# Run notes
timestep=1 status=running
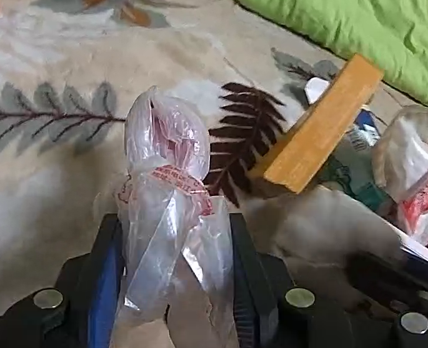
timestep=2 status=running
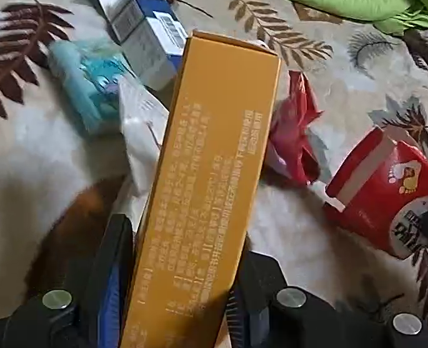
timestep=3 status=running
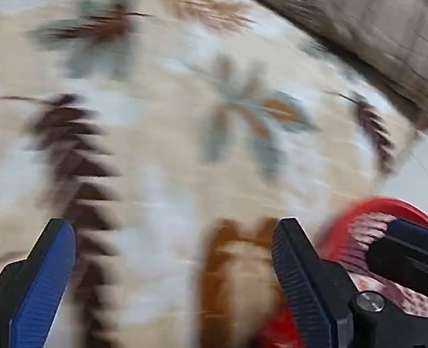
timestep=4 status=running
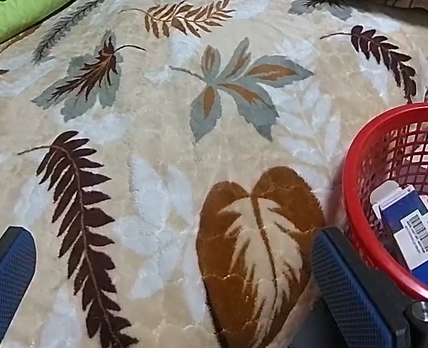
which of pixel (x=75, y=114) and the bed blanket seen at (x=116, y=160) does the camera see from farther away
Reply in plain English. Between pixel (x=75, y=114) and the bed blanket seen at (x=116, y=160), the one lying at greater depth is pixel (x=75, y=114).
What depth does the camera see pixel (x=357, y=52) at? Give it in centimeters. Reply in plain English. Seen from the camera, pixel (x=357, y=52) lies at a depth of 39.9cm.
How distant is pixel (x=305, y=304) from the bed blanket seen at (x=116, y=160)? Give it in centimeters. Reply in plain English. Measured point to point, the bed blanket seen at (x=116, y=160) and pixel (x=305, y=304) are 19.1cm apart.
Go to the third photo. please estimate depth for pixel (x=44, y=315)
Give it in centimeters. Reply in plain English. Relative to the camera, pixel (x=44, y=315) sits at a depth of 8.8cm.
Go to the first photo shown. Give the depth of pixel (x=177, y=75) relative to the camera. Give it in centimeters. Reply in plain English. The z-distance from the camera to pixel (x=177, y=75) is 28.1cm.
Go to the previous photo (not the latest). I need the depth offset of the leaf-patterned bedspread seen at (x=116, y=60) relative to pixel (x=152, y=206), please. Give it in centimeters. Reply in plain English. Relative to pixel (x=152, y=206), the leaf-patterned bedspread seen at (x=116, y=60) is further back by 7.7cm.
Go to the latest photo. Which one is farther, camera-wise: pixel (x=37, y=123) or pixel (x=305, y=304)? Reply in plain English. Seen from the camera, of pixel (x=37, y=123) and pixel (x=305, y=304) the further one is pixel (x=37, y=123).
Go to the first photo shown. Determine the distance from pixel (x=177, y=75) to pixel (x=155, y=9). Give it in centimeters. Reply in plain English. The distance separating pixel (x=177, y=75) and pixel (x=155, y=9) is roughly 10.0cm.
